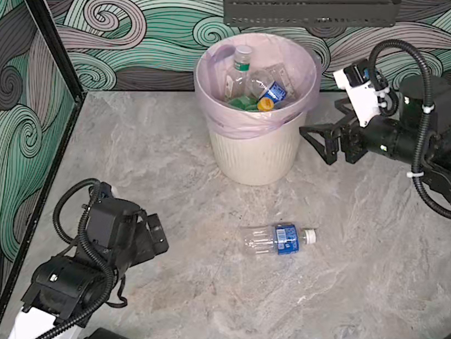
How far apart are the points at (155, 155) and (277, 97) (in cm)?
39.2
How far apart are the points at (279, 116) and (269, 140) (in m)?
0.06
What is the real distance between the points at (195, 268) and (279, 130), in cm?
36.0
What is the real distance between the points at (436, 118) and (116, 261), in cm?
46.6
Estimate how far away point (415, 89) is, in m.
0.50
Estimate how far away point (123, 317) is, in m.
0.82
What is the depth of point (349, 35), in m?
1.13
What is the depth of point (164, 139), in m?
1.12
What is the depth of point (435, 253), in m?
0.91
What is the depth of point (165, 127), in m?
1.15
